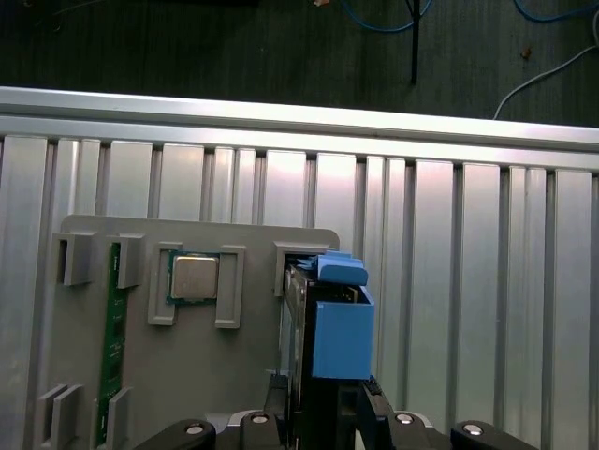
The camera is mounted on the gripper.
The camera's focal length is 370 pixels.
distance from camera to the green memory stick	248 millimeters.
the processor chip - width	32 millimeters.
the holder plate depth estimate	265 millimeters.
